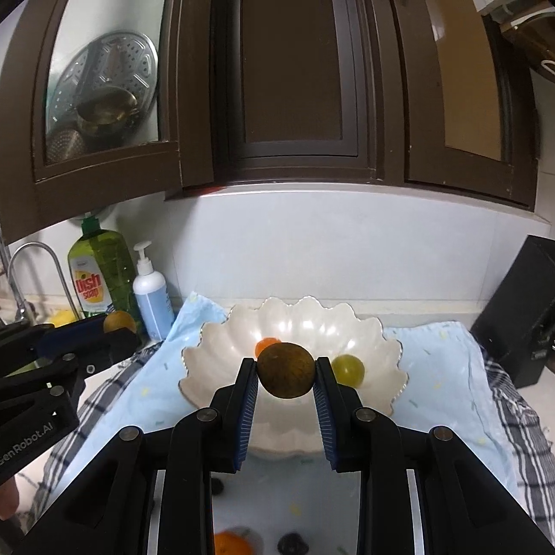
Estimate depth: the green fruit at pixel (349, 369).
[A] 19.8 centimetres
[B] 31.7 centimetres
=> [B]
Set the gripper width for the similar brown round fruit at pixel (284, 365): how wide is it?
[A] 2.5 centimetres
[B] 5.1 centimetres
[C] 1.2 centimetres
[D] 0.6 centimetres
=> [A]
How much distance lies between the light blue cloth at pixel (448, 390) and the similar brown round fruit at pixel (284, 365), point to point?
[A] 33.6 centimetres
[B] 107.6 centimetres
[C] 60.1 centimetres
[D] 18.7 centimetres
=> [A]
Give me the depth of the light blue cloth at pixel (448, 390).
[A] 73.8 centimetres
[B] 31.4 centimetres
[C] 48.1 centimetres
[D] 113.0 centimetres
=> [B]
